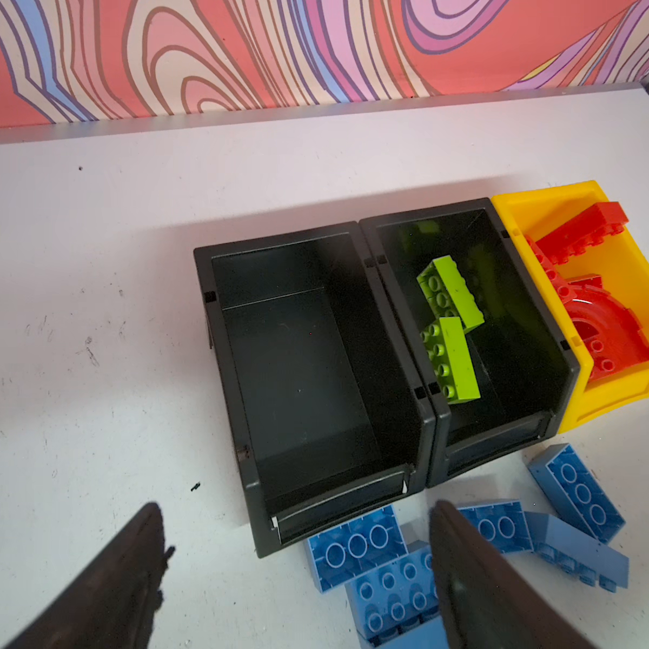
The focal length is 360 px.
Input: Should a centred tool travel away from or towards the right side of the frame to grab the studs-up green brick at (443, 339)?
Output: towards
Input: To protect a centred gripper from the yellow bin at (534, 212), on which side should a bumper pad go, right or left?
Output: right
